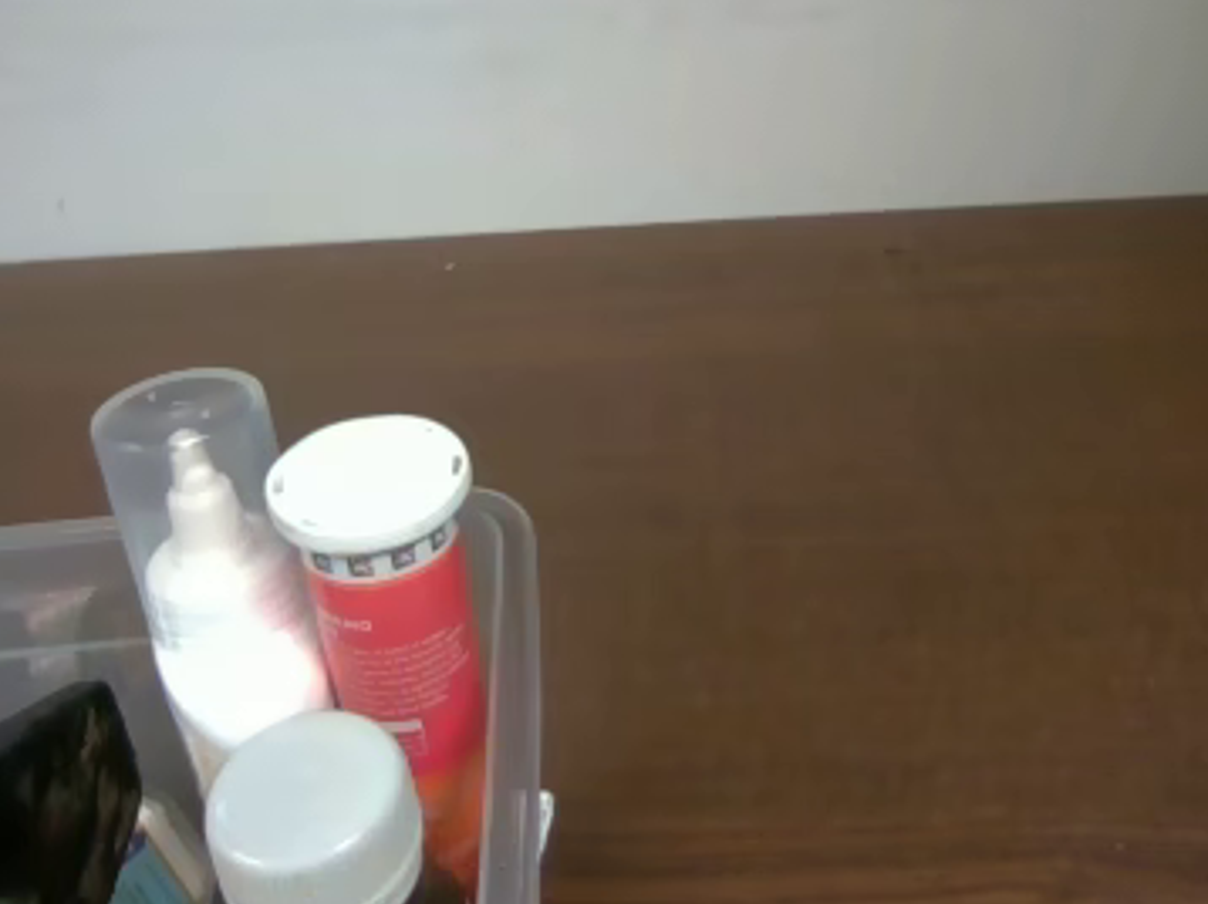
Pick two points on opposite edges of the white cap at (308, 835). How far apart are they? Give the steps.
True size ≈ 2.8 cm
Opposite edges: (217, 866), (415, 800)
Size in the image = √((415 - 217)² + (866 - 800)²) = 209 px
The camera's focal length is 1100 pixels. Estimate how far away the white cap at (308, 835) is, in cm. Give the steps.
Distance from the camera = focal length · true size / size in the image = 1100 · 2.8 / 209 = 14.7 cm
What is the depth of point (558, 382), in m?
0.489
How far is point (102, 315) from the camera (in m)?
0.575
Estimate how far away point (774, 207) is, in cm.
63.6
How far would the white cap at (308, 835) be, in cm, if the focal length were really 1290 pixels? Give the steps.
Distance from the camera = focal length · true size / size in the image = 1290 · 2.8 / 209 = 17.3 cm
